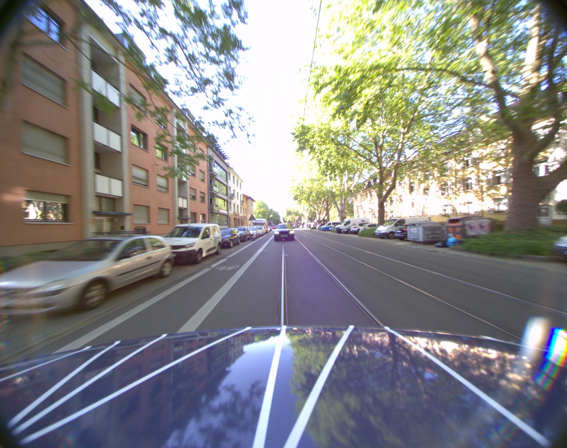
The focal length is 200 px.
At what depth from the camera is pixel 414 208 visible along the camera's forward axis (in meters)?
34.1

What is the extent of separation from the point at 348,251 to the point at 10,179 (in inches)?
600

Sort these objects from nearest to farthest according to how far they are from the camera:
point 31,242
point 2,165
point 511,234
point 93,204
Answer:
point 2,165
point 31,242
point 511,234
point 93,204

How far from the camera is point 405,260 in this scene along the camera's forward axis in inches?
339

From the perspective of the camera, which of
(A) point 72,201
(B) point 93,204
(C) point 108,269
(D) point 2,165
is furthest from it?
(B) point 93,204

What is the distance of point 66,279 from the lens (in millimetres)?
3773

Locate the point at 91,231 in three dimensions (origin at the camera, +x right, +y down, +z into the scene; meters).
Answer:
(-10.46, 0.29, 10.80)

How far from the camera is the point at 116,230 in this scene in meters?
12.8

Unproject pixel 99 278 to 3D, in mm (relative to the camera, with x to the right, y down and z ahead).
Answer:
(-3865, 1096, 4152)

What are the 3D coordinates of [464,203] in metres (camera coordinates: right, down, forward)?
(22.51, -2.83, 24.87)

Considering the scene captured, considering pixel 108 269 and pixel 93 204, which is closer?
pixel 108 269

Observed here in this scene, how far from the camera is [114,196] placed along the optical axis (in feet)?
40.6

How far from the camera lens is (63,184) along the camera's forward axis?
9694mm

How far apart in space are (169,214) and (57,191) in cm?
925

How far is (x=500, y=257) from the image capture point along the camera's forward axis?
813cm

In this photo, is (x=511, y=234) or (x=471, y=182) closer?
(x=511, y=234)

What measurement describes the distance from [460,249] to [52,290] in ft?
48.7

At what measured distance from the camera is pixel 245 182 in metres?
54.3

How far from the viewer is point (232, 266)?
27.8ft

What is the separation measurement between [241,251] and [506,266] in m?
12.7

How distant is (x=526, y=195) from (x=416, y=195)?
1087 inches

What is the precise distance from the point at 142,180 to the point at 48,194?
21.9 feet

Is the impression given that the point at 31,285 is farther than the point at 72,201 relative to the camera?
No
